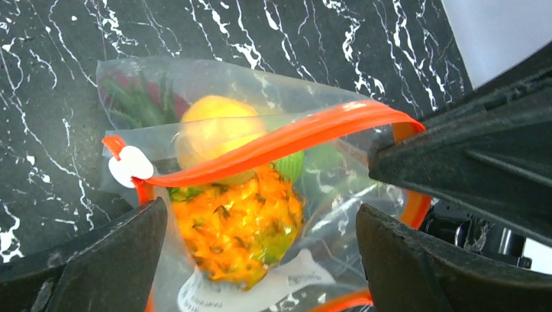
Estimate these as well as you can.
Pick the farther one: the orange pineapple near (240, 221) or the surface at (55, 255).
The orange pineapple near (240, 221).
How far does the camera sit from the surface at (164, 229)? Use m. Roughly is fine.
Approx. 0.15 m.
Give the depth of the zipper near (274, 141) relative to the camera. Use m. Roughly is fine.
Approx. 0.13 m.
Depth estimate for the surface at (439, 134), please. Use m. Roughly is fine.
Approx. 0.13 m.
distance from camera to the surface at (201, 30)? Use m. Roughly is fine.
Approx. 0.39 m.
